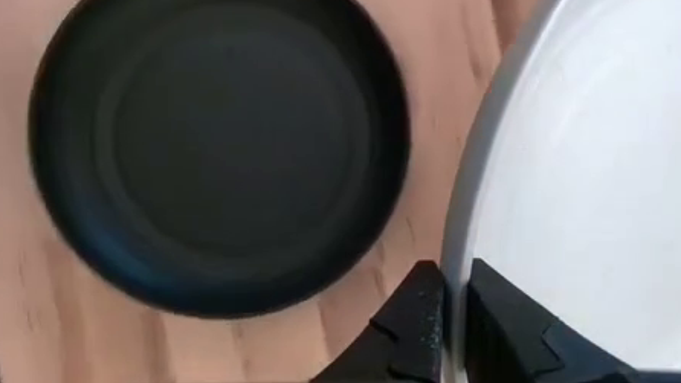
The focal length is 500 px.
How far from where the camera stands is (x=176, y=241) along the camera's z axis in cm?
28.9

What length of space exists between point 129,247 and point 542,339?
0.845 ft

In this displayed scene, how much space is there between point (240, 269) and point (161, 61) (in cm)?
12.4

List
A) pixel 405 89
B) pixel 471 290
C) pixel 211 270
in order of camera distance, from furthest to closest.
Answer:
1. pixel 211 270
2. pixel 405 89
3. pixel 471 290

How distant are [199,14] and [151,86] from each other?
48 millimetres

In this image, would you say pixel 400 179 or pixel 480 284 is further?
pixel 400 179

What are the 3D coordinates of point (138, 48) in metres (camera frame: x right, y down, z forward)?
(-0.110, -0.079, 0.289)

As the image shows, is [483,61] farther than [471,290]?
Yes

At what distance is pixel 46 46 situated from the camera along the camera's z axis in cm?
30.5

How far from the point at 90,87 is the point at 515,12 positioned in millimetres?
242

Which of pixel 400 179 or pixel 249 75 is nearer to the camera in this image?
pixel 400 179

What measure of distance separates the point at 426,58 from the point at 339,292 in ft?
0.479

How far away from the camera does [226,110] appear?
0.291 m

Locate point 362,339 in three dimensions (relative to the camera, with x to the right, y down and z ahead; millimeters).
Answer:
(3, 21, 69)

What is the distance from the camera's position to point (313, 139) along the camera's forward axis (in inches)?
11.29

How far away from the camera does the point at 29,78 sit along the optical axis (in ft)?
1.003

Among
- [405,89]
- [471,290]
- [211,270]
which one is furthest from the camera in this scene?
[211,270]

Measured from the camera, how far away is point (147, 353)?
11.78 inches

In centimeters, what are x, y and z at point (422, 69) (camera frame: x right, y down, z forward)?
(4.9, -7.2, 28.9)

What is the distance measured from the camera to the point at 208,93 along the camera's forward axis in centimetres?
29.1

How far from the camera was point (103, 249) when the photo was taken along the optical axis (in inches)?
10.89

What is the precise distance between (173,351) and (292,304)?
3.34 inches

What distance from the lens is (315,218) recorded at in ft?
0.936
